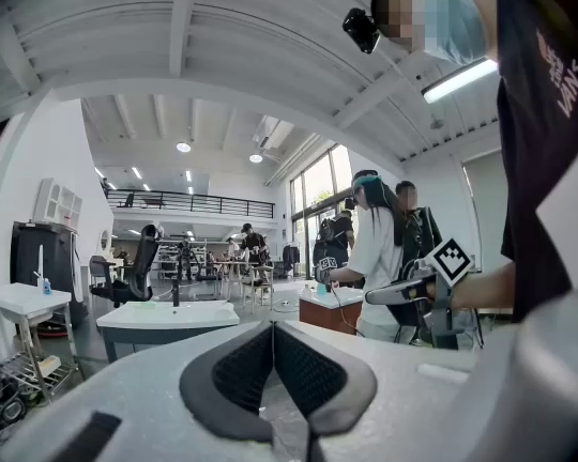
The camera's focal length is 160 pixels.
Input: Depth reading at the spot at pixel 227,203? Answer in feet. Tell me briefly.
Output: It's roughly 22.3 ft from the lens.
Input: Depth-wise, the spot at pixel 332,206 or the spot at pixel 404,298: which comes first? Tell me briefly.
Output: The spot at pixel 404,298 is nearer the lens.
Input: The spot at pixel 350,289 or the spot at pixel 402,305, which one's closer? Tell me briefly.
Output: The nearer one is the spot at pixel 402,305.
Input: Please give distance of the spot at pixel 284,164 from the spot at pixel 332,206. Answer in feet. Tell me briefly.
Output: ~9.5 ft
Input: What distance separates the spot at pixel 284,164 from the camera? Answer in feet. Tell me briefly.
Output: I'd say 21.4 ft.
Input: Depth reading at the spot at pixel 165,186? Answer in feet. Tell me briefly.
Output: Looks like 21.5 ft.
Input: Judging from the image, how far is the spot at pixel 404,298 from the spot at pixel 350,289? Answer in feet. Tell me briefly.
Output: It comes to 4.6 ft.
